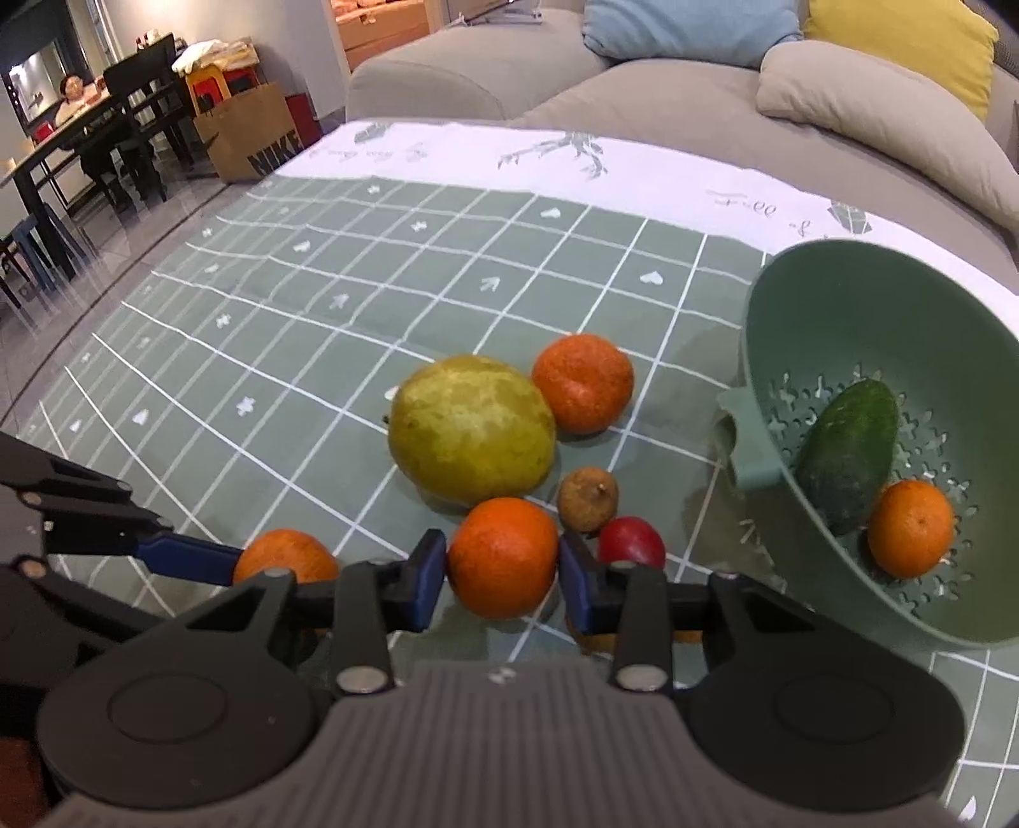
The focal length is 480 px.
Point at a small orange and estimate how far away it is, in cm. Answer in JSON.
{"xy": [500, 562], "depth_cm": 13.0}
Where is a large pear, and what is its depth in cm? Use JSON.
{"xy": [472, 429], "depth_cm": 17.1}
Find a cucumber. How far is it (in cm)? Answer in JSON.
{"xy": [844, 463], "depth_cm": 11.6}
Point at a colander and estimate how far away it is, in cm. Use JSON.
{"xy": [836, 314], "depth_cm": 20.2}
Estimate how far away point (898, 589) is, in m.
0.157
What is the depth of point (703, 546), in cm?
19.0
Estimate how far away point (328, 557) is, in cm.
17.6
